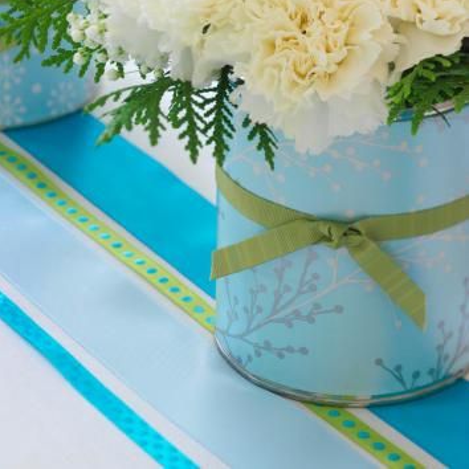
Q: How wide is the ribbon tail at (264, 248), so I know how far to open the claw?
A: 1.0 cm
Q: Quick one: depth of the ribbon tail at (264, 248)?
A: 72.6 cm
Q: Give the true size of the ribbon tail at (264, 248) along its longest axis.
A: 4.1 cm
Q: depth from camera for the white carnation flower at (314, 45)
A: 66.5 cm
